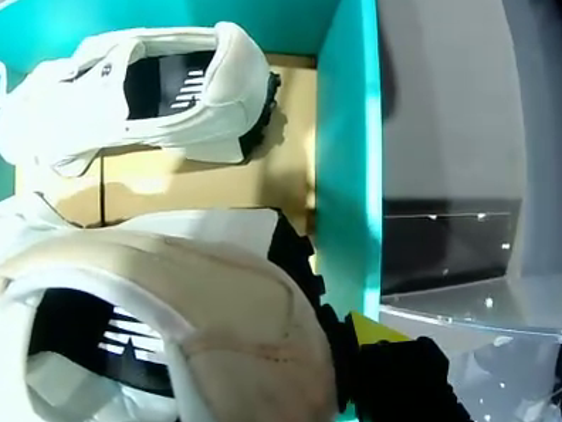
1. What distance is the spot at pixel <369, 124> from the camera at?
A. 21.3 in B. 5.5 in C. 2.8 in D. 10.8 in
B.
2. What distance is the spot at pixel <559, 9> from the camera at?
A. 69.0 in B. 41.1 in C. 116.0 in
B.
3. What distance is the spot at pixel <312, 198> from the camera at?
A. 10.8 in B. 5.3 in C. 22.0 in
A.
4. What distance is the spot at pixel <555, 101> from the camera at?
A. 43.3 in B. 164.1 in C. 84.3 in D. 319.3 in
A.
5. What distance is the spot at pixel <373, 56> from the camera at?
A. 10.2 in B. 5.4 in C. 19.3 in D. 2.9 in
B.
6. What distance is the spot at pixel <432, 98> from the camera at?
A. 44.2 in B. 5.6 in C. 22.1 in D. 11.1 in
D.
